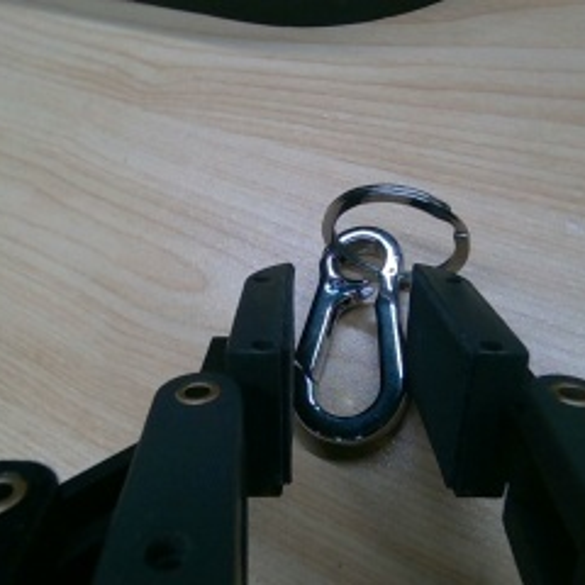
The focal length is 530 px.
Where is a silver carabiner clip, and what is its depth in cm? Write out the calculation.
Pixel: (342, 293)
Edges: (349, 230), (349, 444)
Apparent size = 444 - 230 = 214 px
True size ≈ 4.1 cm
Depth = focal length · true size / apparent size = 530 · 4.1 / 214 = 10.2 cm
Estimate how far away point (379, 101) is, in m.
0.151
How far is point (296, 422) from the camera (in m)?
0.096
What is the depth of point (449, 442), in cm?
7.6
